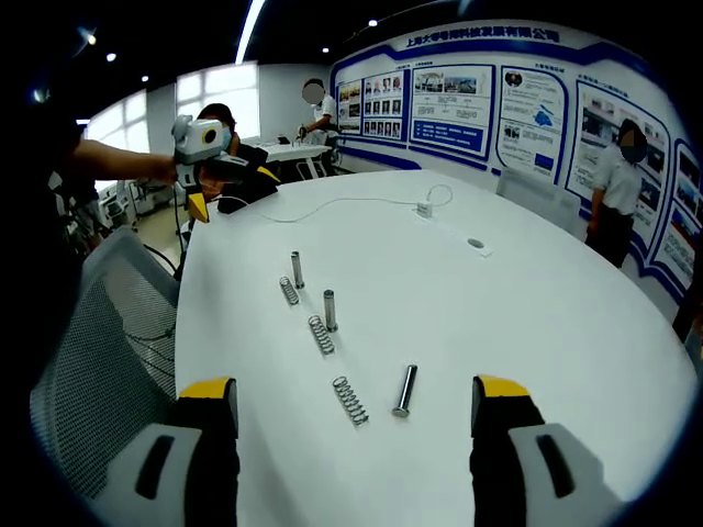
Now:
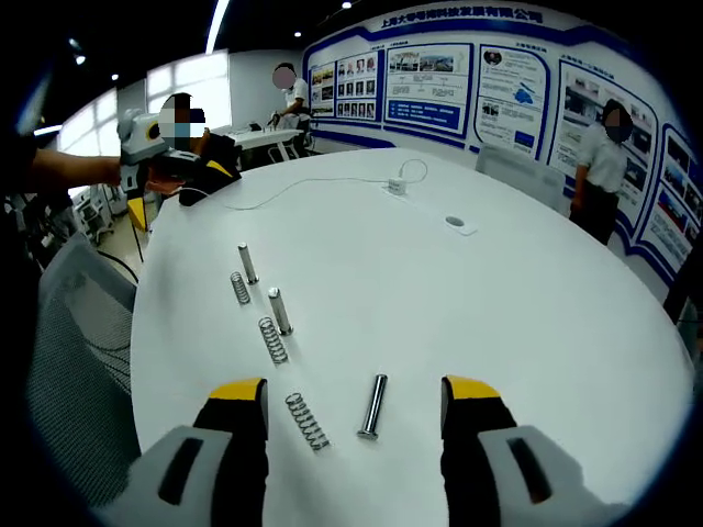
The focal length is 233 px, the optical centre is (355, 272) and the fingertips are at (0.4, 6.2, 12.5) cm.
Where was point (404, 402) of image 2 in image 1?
[431, 388]
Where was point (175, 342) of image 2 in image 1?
[222, 336]
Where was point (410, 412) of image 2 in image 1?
[436, 396]
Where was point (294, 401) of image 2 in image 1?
[340, 383]
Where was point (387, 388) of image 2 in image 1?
[417, 375]
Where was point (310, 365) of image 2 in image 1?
[353, 356]
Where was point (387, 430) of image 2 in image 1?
[416, 409]
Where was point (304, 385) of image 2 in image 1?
[349, 372]
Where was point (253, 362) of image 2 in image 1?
[301, 355]
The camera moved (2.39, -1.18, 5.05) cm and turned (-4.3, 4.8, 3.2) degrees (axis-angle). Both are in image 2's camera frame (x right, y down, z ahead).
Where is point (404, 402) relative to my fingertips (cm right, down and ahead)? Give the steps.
In image 1: (431, 388)
Lens distortion: significant, but it mostly cancels in the depth
Corrected for the turn = (431, 388) rotated by (4.3, -4.8, -3.2) degrees = (413, 361)
Shift in y = 361 - 402 = -41 px
Pixels from centre = 361 - 272 = 89 px
Depth = (focal length * move down - pixels from centre * move ahead) / shift = (233 * (-1.18) - 89 * 5.05) / (-41) = (-274.94 - 449.45) / (-41) = -724.39 / (-41) = 17.7 cm
Right of the camera: about 4.3 cm
Down from the camera: about 11.3 cm
From the fingertips = (right, down, depth) - fingertips = (4.3, 11.3, 17.7) - (0.4, 6.2, 12.5) = (3.9, 5.1, 5.2) cm
If I closed now, would that point be between the fingertips? no
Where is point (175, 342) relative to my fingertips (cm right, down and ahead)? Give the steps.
In image 1: (222, 336)
Lens distortion: too large to triangulate
Depth by eye: about 20.3 cm
Right of the camera: about -21.1 cm
Down from the camera: about 8.2 cm
From the fingertips = (right, down, depth) - fingertips = (-21.1, 8.2, 20.3) - (0.4, 6.2, 12.5) = (-21.5, 2.0, 7.8) cm
If I closed now, would that point be between the fingertips? no
